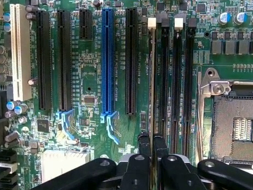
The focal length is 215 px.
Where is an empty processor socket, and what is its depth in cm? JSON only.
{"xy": [242, 126], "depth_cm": 17.9}
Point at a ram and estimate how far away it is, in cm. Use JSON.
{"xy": [152, 80], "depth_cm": 18.3}
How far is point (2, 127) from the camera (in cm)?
20.4
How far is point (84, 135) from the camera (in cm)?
20.2
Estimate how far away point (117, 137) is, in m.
0.197
